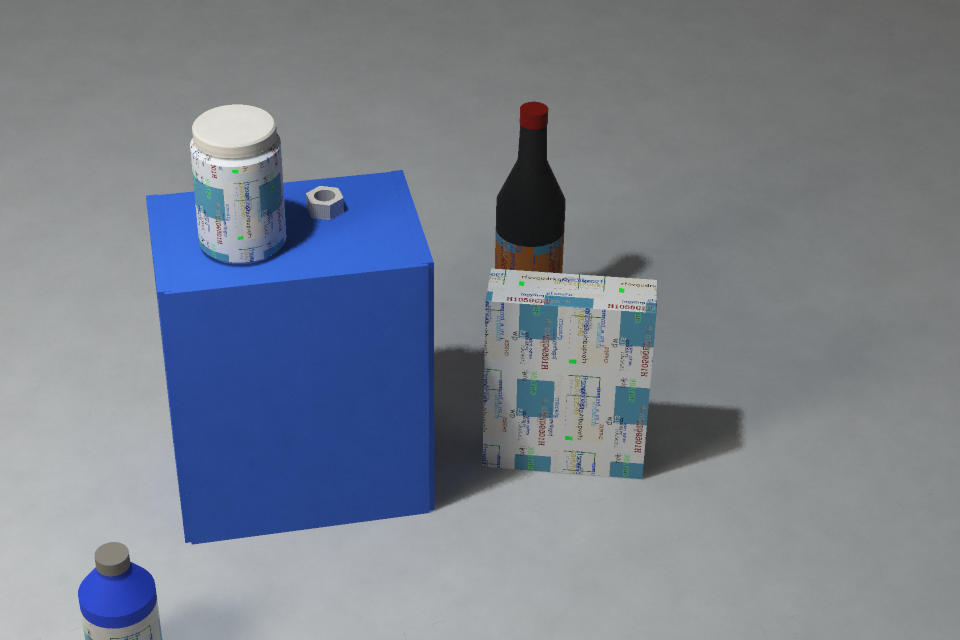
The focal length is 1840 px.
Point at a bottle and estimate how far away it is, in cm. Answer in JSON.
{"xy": [118, 598], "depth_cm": 162.1}
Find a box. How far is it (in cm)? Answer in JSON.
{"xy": [567, 372], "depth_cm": 185.6}
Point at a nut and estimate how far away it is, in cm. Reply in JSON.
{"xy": [325, 203], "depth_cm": 175.3}
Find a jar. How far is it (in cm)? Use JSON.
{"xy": [238, 184], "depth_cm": 164.1}
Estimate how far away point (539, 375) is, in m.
1.862
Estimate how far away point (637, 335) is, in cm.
182.0
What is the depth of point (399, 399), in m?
1.787
